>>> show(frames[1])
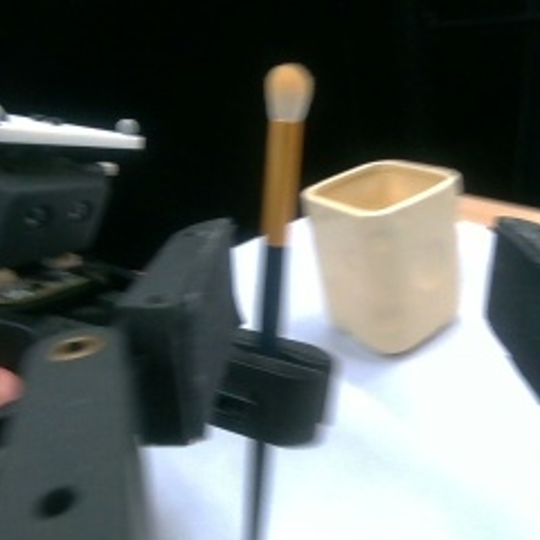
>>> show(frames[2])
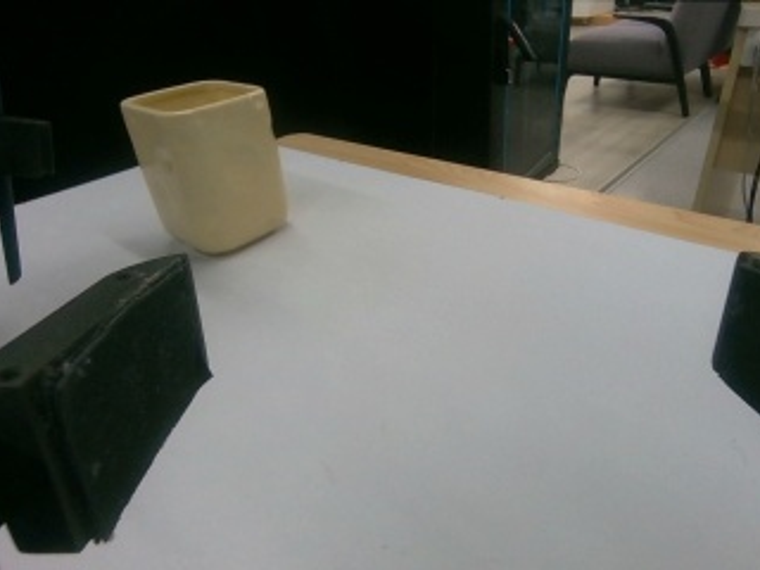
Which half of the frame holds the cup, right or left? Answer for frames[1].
Right.

